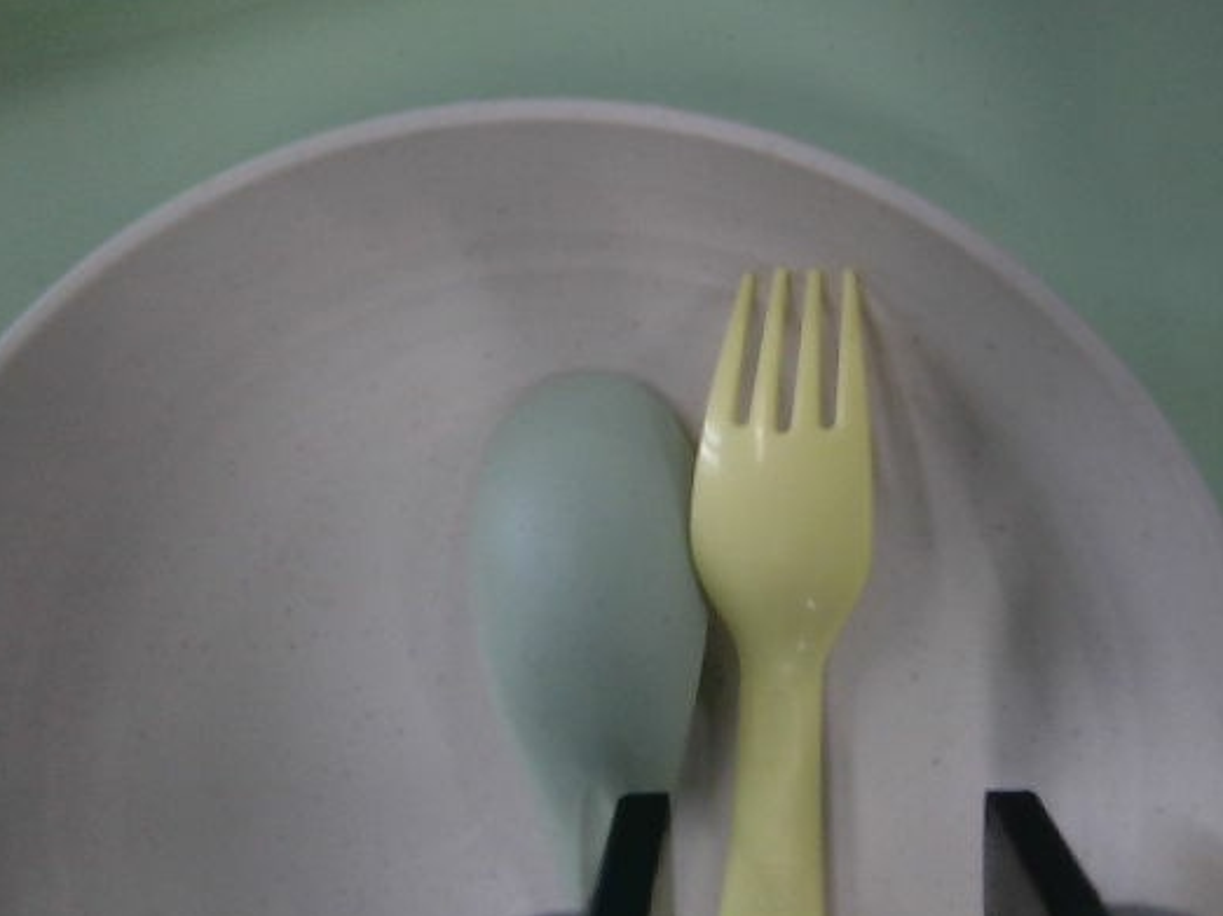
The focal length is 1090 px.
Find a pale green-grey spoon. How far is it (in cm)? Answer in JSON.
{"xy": [579, 577], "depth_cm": 15.9}
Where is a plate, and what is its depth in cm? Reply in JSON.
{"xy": [226, 483], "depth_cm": 16.7}
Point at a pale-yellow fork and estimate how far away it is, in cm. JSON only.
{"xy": [781, 509], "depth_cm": 15.2}
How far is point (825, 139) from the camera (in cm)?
16.8
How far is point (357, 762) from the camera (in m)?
0.171
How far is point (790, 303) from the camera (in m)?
0.160
